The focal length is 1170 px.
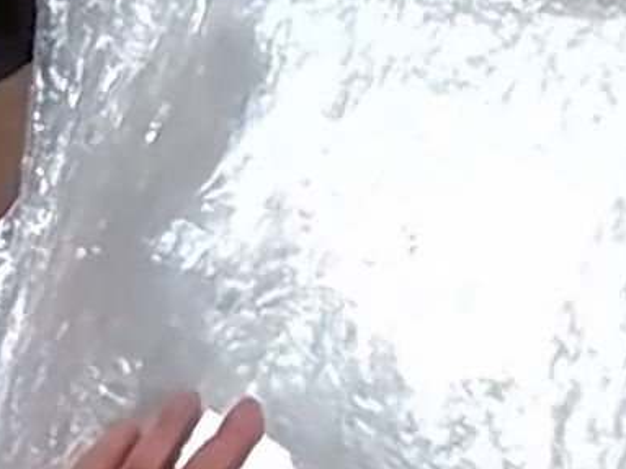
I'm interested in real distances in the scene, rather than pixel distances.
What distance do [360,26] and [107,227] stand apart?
176mm

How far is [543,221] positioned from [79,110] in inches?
9.27

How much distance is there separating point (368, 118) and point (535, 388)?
164mm

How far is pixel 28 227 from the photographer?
0.59 metres

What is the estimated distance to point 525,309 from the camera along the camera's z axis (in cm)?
55.4

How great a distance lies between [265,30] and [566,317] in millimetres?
218

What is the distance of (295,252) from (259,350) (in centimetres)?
5.3

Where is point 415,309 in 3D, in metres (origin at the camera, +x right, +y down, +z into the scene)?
(0.047, 0.035, 0.566)

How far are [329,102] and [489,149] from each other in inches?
3.33

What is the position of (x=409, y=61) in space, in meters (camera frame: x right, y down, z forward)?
(0.050, -0.092, 0.623)

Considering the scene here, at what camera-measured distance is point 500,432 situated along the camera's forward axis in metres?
0.53

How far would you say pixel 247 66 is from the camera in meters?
0.62

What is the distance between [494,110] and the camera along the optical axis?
61.2cm

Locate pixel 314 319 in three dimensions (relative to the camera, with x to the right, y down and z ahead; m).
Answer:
(0.000, 0.041, 0.571)

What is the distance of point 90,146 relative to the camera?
1.931 feet

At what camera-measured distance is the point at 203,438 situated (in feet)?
1.80

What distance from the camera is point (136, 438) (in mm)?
540

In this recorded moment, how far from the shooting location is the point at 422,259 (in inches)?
22.78
